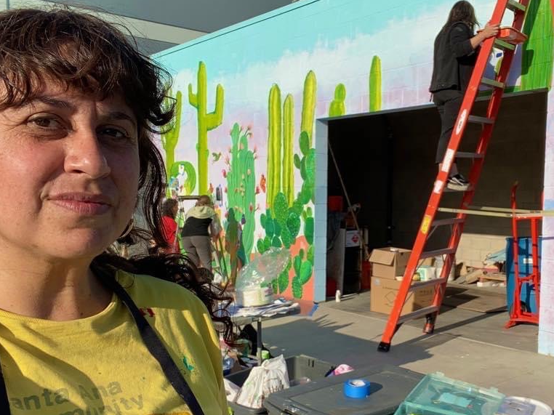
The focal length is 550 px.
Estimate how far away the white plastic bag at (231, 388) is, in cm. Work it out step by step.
Edges: (227, 378), (231, 402)
Real size ≈ 14.4 cm
Apparent size = sqrt((231 - 227)^2 + (402 - 378)^2) = 24 px
Depth = focal length * real size / apparent size = 550 * 14.4 / 24 = 330.0 cm
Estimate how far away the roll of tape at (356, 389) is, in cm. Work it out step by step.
Edges: (343, 389), (370, 389)
Real size ≈ 13.6 cm
Apparent size = 370 - 343 = 27 px
Depth = focal length * real size / apparent size = 550 * 13.6 / 27 = 277.0 cm
